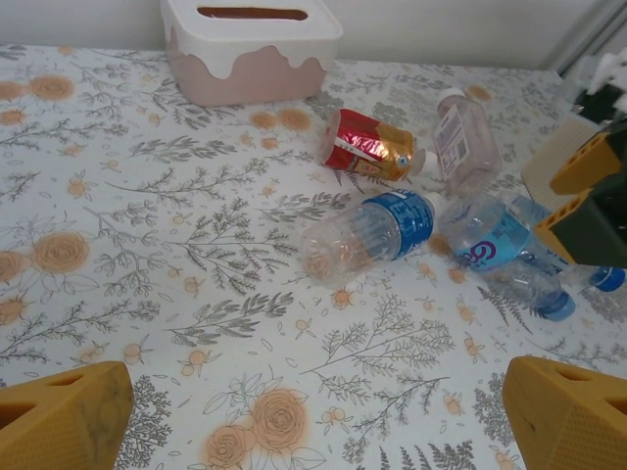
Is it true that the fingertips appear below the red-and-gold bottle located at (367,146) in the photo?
Yes.

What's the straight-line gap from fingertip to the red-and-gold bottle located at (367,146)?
The gap between the jaw tips and the red-and-gold bottle located at (367,146) is about 34.8 cm.

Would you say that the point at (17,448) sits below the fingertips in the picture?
Yes.

